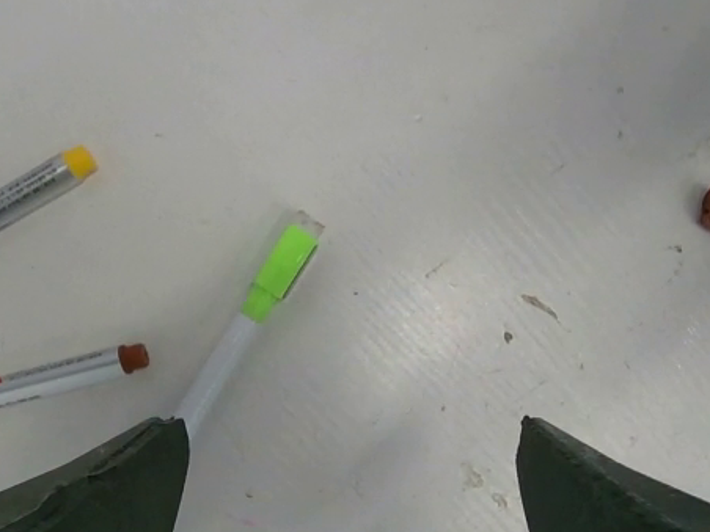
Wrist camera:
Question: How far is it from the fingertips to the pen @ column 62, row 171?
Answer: 14.1 cm.

